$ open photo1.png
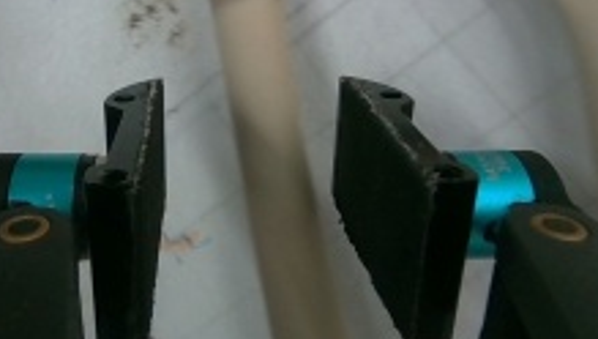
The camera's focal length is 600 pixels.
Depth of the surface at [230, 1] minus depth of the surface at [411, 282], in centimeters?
around 3.5 centimeters
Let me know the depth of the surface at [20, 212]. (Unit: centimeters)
around 6.8 centimeters
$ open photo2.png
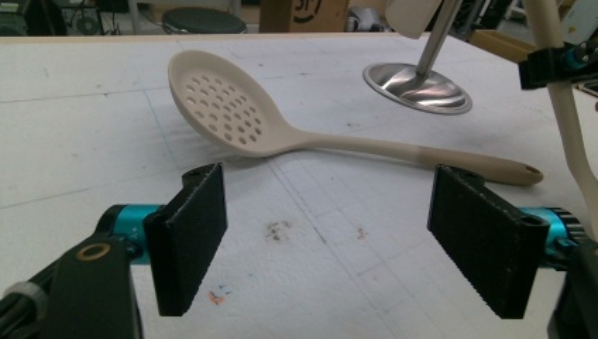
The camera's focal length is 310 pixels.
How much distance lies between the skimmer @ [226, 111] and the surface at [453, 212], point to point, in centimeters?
around 19.0 centimeters
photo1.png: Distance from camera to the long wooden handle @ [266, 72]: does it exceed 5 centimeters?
yes
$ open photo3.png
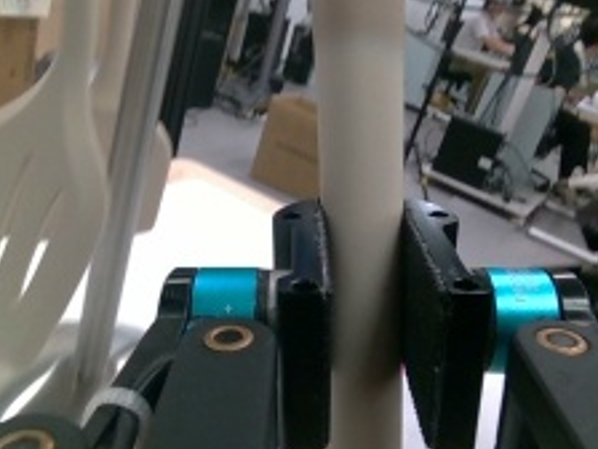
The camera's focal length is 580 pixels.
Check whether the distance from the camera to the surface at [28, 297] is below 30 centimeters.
yes
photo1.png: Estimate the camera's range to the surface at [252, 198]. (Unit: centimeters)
around 10.2 centimeters
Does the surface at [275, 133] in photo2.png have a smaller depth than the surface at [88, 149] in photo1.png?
no
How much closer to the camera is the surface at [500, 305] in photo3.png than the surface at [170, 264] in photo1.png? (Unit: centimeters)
5.8 centimeters
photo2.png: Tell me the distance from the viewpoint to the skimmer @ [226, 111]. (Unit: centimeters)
around 24.0 centimeters
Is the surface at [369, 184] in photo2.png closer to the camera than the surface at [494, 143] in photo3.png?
yes
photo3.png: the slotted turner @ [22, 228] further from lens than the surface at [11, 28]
no
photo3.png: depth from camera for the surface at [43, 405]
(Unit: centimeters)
around 31.3 centimeters
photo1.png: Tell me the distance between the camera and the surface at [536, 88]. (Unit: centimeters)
around 12.0 centimeters
